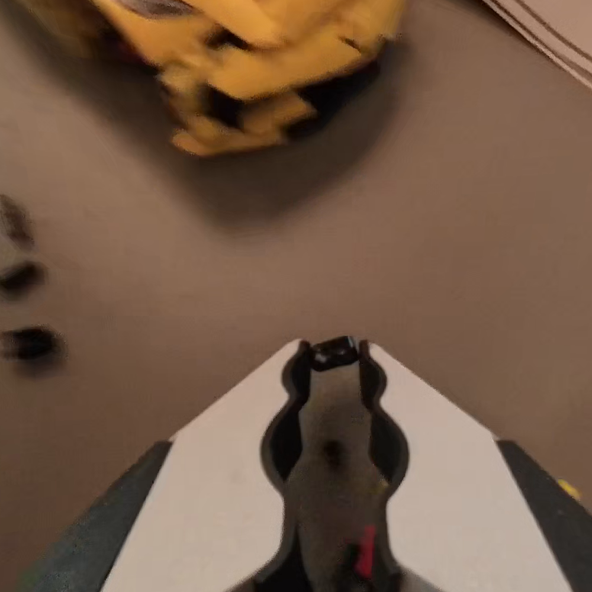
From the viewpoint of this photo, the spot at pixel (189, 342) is 17 cm away.
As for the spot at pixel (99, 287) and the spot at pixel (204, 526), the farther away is the spot at pixel (99, 287).
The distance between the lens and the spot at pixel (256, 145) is 21 cm.
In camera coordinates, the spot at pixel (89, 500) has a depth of 15 cm.
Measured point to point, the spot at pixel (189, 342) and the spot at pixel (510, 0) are 19 cm apart.
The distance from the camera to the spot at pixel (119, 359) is 17 cm.
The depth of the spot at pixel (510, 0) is 22 cm.
